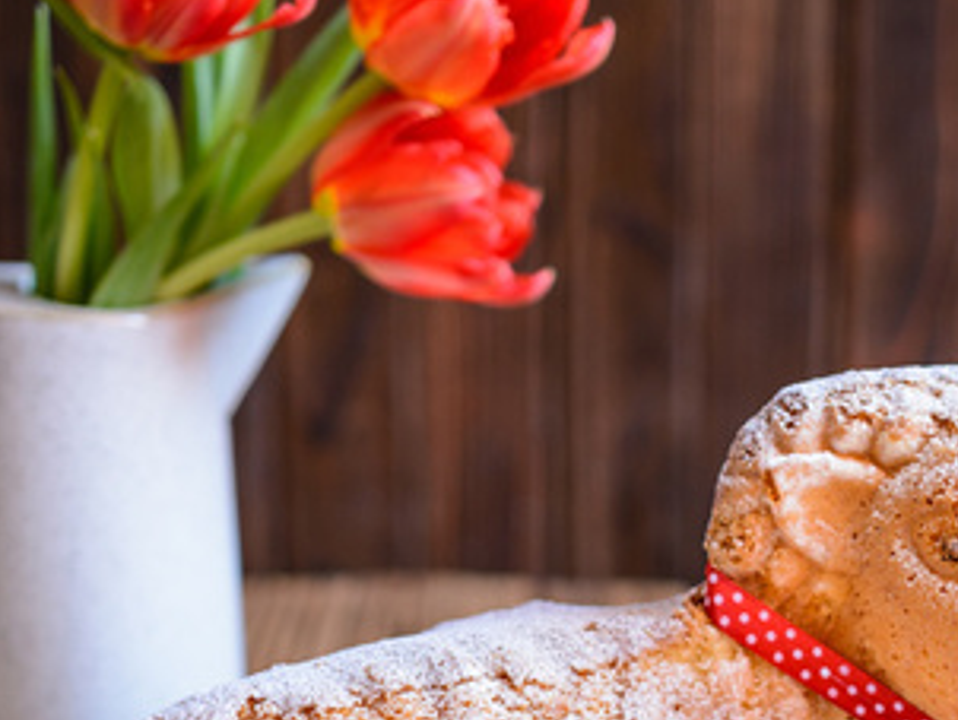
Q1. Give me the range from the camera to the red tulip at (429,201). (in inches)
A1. 33.1 in

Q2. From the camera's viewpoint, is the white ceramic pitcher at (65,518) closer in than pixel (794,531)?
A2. no

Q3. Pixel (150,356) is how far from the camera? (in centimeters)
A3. 86.5 cm

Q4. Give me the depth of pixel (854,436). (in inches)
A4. 28.9 in

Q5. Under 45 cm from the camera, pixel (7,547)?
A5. no

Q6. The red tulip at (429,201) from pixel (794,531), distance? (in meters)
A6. 0.161 m

